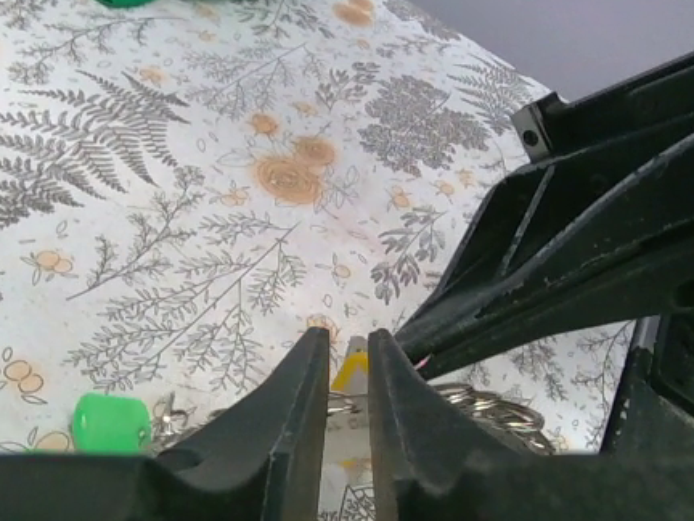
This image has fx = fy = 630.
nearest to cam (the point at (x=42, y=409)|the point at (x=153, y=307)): point at (x=42, y=409)
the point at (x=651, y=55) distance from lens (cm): 64
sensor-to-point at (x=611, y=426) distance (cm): 34
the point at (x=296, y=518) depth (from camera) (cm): 8
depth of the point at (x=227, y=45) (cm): 48
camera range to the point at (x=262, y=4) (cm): 55
